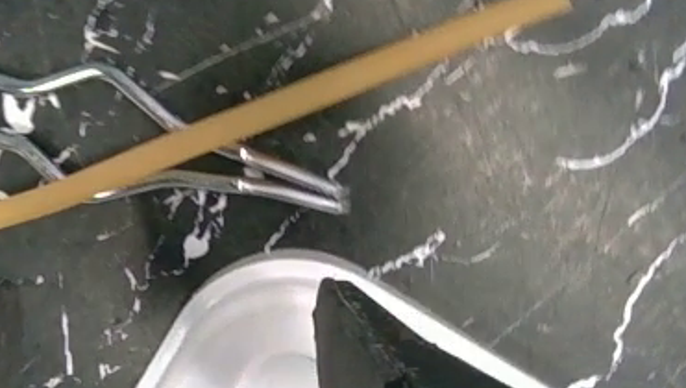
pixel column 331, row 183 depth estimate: 0.197 meters
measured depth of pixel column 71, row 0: 0.191 meters
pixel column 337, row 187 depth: 0.197 meters
